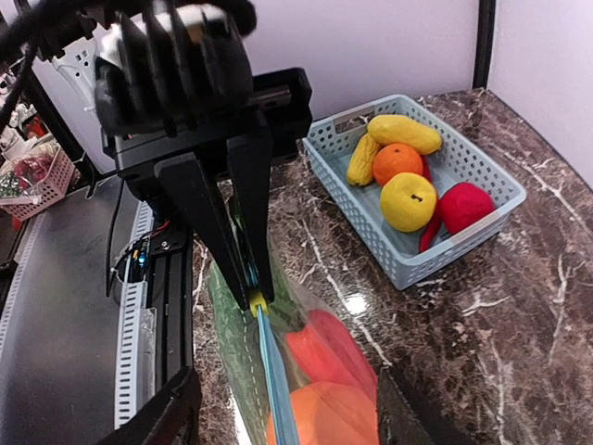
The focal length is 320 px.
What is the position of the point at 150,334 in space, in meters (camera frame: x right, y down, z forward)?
(-0.193, 0.156, 0.401)

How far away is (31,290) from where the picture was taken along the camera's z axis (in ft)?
1.66

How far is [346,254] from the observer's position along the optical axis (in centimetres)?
42.7

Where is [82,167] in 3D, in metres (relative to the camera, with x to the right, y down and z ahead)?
(-0.495, -0.135, 0.651)

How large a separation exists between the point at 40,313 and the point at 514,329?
76.7cm

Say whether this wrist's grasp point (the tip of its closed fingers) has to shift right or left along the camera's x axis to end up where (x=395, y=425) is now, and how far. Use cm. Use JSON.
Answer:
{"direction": "right", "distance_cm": 3.3}

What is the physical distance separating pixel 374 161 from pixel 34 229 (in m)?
0.81

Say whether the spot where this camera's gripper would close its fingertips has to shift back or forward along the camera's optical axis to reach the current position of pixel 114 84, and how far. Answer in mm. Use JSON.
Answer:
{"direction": "back", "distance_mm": 40}

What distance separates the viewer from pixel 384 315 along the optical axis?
360 mm

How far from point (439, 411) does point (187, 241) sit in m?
0.43

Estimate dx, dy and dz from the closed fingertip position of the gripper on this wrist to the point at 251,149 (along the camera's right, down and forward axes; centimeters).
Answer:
(-1.5, -8.2, 3.6)

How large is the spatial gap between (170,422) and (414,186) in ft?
1.25

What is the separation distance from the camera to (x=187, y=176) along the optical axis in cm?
12.6

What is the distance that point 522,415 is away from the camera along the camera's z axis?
0.785ft

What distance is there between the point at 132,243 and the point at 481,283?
1.823ft

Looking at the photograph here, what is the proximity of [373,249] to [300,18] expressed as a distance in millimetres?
456

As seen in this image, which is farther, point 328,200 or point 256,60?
point 256,60

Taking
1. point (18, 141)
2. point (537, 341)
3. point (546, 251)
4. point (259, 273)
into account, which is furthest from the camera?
point (18, 141)

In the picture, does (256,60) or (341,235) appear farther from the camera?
(256,60)

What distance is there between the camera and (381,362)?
1.064 ft

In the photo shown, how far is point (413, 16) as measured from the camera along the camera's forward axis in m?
0.54

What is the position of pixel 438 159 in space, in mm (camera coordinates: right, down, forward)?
(251, -105, 482)

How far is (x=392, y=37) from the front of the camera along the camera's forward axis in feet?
1.89

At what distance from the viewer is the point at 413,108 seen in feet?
1.60

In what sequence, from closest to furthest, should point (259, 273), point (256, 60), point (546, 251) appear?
point (259, 273), point (546, 251), point (256, 60)

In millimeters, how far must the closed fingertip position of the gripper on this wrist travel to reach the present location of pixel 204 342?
327

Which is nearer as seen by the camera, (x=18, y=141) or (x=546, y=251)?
(x=546, y=251)
